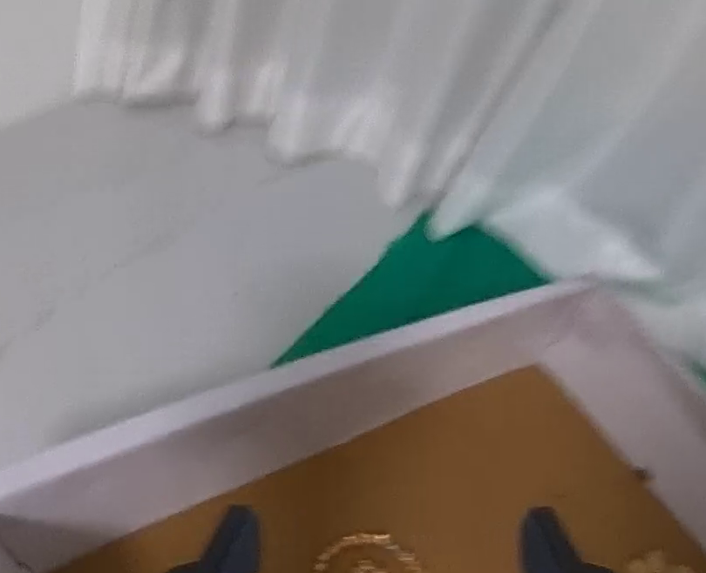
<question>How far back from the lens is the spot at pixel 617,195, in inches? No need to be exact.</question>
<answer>21 inches.</answer>
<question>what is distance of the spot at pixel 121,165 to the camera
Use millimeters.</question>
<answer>592 millimeters.</answer>
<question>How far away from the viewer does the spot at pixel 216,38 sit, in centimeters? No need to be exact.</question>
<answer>64 centimeters.</answer>
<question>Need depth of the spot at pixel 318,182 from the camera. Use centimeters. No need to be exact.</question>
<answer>66 centimeters.</answer>
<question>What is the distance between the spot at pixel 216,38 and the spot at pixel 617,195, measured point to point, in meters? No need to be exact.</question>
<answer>0.53 meters.</answer>
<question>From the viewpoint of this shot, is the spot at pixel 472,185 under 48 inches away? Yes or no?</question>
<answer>Yes.</answer>
